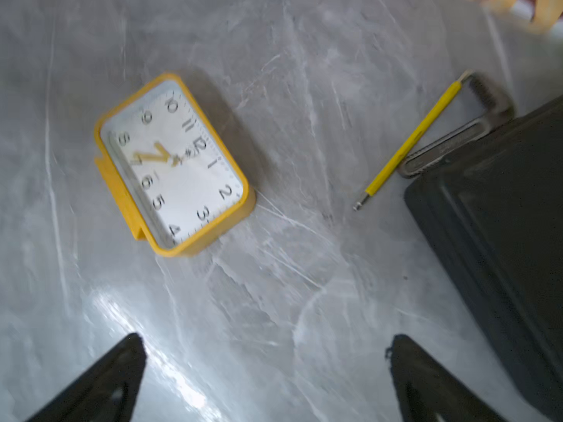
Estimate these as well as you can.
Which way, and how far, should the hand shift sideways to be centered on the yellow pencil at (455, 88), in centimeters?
Right 18.7 centimeters.
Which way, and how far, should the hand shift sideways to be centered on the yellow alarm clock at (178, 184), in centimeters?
Left 8.2 centimeters.
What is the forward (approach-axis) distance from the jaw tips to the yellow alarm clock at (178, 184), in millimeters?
159 millimeters.
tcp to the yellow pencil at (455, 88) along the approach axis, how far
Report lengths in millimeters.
216 millimeters.
